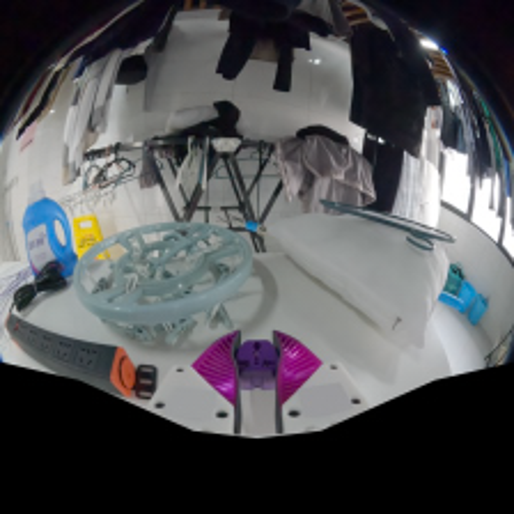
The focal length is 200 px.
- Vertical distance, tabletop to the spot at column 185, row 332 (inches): 0.0
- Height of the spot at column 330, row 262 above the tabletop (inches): 3.1
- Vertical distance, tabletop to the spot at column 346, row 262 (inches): 3.5
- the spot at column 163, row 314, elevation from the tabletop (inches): 2.6
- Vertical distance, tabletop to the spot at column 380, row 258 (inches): 4.3
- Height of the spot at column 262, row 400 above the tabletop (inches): 0.0
